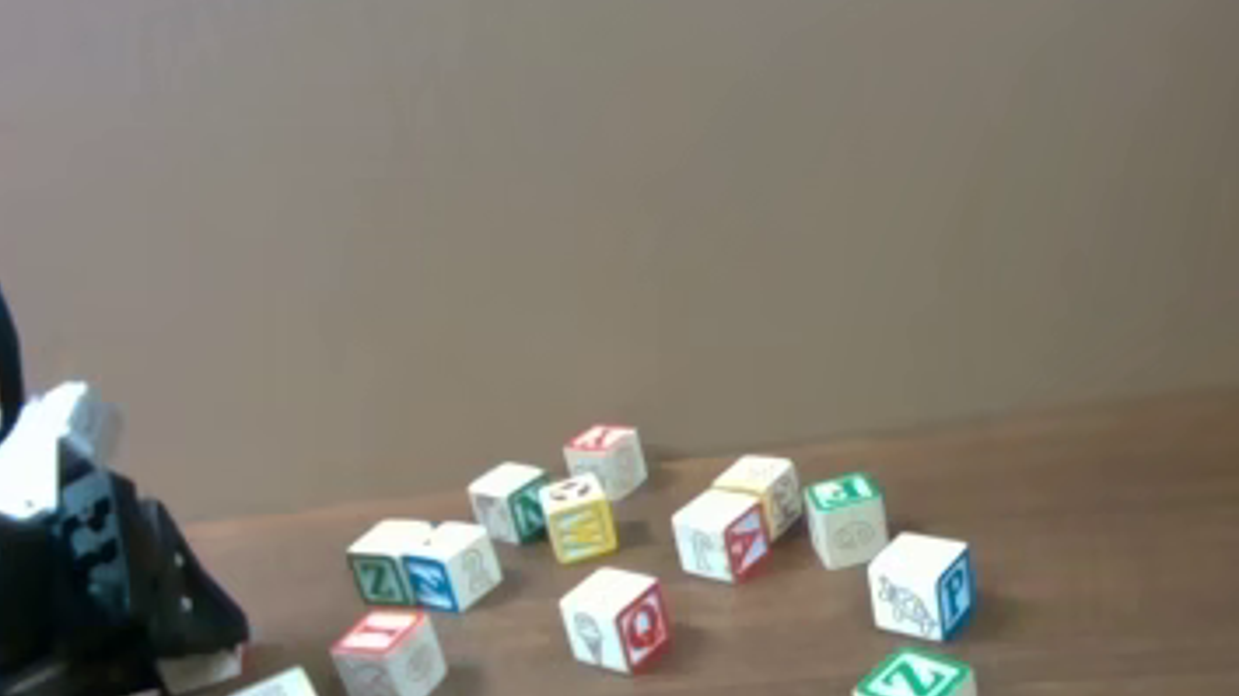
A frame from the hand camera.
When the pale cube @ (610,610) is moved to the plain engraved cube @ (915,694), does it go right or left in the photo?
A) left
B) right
B
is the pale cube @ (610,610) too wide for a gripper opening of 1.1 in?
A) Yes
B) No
A
